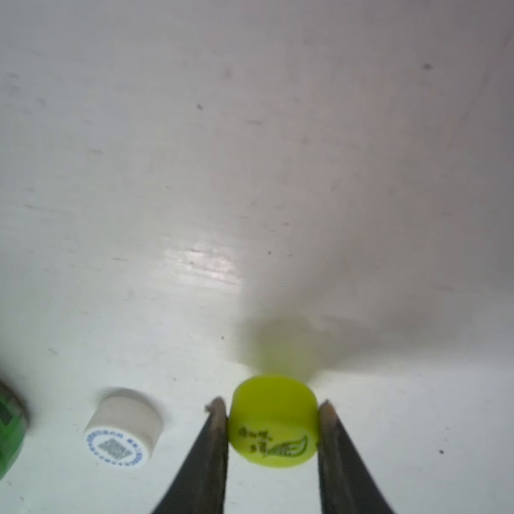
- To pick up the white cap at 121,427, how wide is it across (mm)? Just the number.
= 29
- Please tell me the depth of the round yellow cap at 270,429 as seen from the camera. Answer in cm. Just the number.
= 8.6
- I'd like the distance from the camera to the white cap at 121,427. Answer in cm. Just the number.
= 11.6
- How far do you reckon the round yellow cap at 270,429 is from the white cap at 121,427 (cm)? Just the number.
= 6.9
